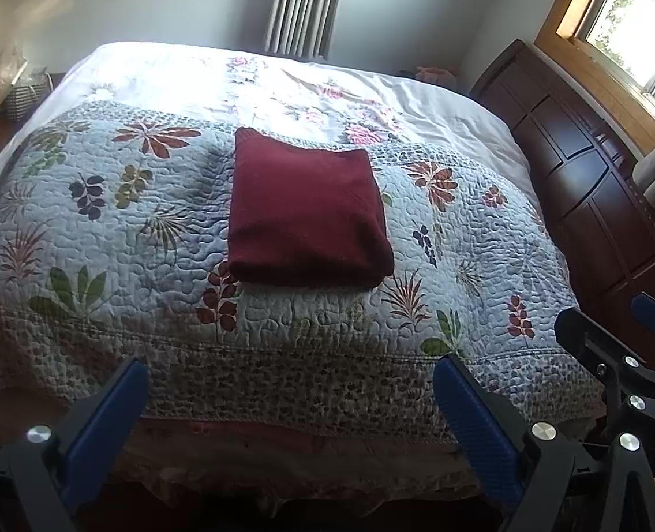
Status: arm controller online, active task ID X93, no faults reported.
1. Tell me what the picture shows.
A folded dark red cloth lies on a leaf-patterned quilt on a bed with a dark wooden headboard, with black and blue gripper fingers in the foreground.
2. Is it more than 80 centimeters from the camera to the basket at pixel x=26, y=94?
yes
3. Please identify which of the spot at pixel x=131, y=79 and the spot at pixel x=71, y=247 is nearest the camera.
The spot at pixel x=71, y=247 is closest.
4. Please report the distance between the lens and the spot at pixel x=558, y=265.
77.4 centimeters.
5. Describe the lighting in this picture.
Natural daylight, with a bright window and darker edges
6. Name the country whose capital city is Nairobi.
Kenya
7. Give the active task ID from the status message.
X93
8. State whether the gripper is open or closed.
The gripper on the left looks open, with its blue-padded fingers spread apart.
